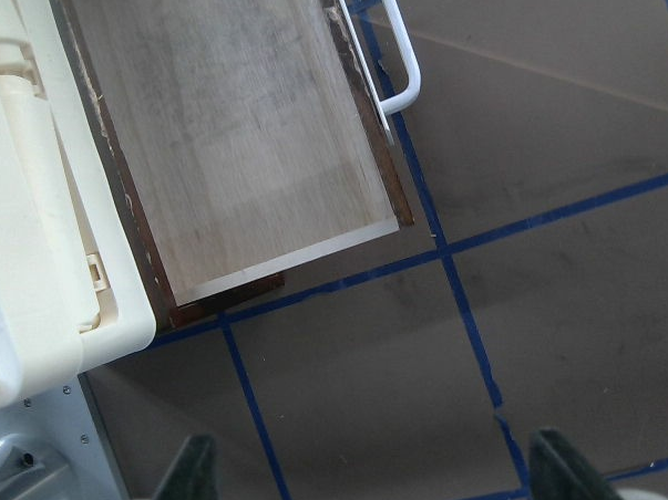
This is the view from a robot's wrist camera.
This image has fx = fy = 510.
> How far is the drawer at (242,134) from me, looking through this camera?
37.7 centimetres
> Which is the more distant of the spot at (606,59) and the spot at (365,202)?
The spot at (606,59)
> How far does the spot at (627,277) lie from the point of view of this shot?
43.2 centimetres
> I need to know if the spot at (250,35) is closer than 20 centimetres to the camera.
Nope
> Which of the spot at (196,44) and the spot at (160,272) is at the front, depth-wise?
The spot at (160,272)
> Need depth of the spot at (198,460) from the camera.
12.8 centimetres
